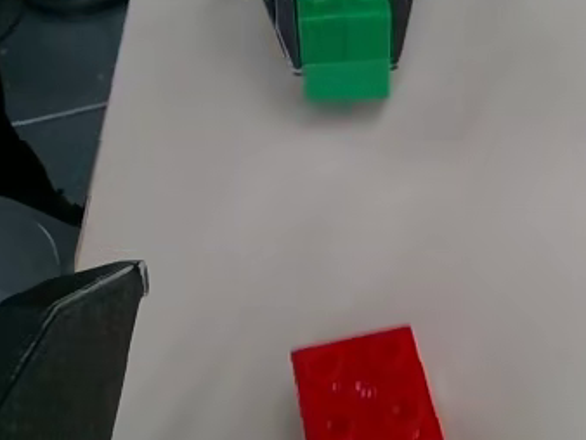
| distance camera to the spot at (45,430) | 3 inches |
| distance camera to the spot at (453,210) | 9 inches |
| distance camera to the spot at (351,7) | 9 inches |
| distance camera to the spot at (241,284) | 9 inches |
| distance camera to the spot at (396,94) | 10 inches |
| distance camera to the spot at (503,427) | 7 inches |
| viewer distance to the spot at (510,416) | 7 inches |
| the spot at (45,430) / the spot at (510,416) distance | 5 inches |
